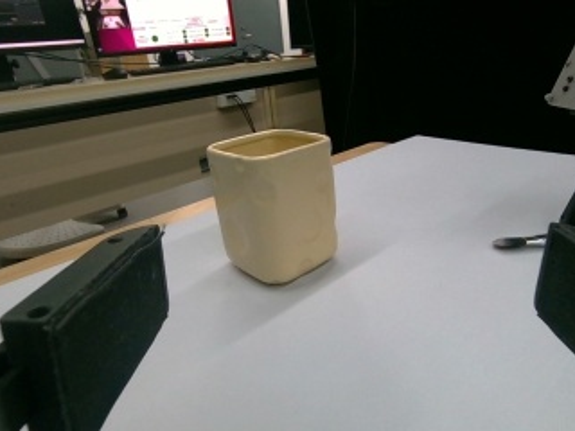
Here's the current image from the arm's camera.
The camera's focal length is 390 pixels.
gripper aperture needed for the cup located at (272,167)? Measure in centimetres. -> The cup located at (272,167) is approximately 9.8 cm in width.
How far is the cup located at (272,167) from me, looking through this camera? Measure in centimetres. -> The cup located at (272,167) appears at a camera distance of 27.2 cm.
